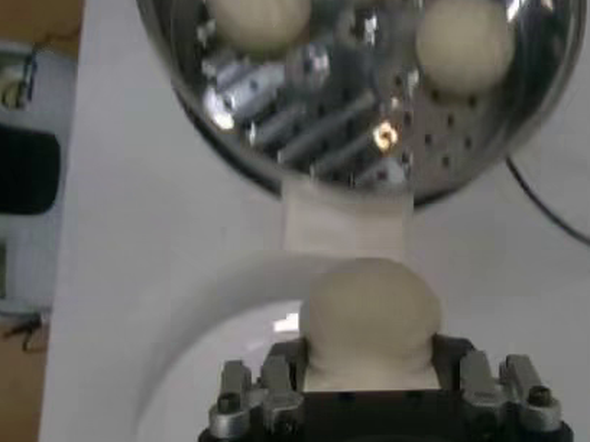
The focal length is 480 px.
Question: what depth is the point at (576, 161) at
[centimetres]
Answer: Around 51.5 centimetres.

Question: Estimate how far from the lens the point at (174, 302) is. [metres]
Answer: 0.498 metres from the camera.

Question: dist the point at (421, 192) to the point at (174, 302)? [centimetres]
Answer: approx 30.3 centimetres

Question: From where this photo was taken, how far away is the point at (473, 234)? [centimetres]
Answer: Estimated at 50.7 centimetres.

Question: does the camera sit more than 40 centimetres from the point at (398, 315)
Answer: nope

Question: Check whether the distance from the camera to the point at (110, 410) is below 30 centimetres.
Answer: nope

